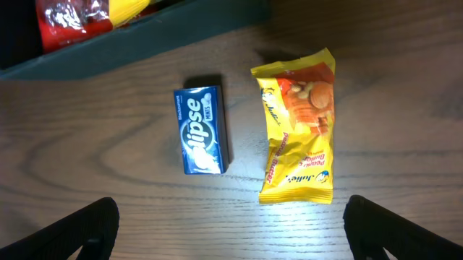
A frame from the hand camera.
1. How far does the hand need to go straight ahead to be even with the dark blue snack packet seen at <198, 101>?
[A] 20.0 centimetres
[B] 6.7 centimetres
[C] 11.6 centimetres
[C]
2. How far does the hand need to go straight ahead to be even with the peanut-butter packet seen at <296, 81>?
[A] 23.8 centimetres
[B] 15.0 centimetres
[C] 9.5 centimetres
[C]
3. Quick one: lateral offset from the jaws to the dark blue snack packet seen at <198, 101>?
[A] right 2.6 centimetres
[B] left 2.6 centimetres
[B]
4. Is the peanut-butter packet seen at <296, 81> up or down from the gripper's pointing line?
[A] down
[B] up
[B]
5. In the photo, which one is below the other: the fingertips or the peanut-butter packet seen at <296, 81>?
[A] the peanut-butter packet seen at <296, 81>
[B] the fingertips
[B]
